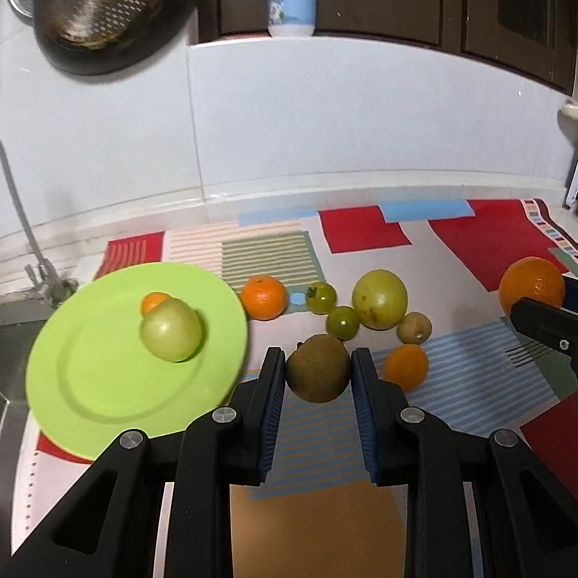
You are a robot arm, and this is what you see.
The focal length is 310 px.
### Want the green plate near (96, 385) farther from the image centre? Push it from which side, right or left?
A. left
B. right
B

### If the image were cropped to keep only x < width / 2, would the part of the green plate near (96, 385) be cut out?
A. no
B. yes
A

